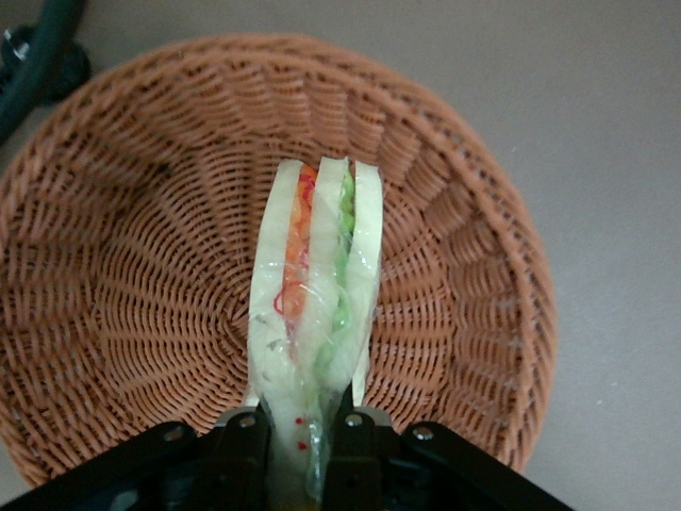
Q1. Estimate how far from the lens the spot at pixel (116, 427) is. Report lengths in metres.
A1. 0.253

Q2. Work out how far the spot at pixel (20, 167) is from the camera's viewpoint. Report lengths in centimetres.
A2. 20.1

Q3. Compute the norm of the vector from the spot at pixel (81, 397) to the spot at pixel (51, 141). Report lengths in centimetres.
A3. 14.9

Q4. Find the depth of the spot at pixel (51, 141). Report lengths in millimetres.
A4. 196

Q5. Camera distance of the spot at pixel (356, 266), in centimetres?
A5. 16.8

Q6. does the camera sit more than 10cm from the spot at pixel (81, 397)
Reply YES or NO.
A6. YES

